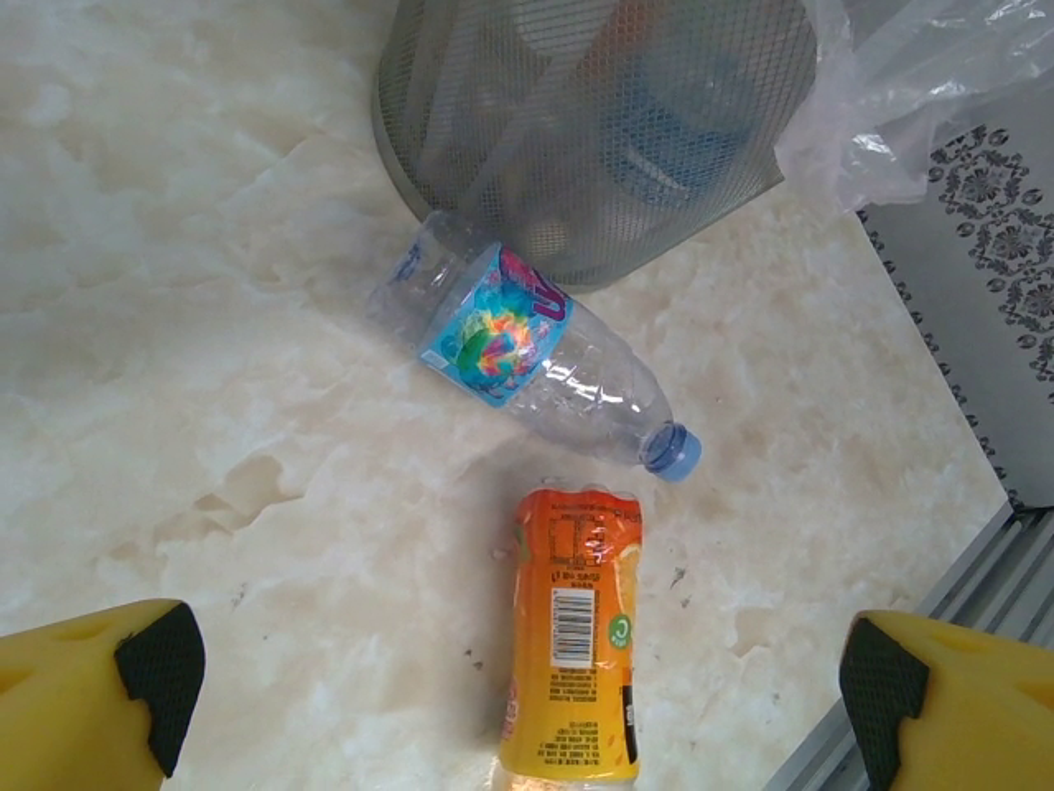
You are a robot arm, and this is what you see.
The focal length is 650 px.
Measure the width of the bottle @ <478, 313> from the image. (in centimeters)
Best guess: 6.5 cm.

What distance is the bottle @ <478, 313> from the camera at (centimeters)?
About 29.8 cm from the camera.

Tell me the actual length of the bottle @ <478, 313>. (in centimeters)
About 19.2 cm, I think.

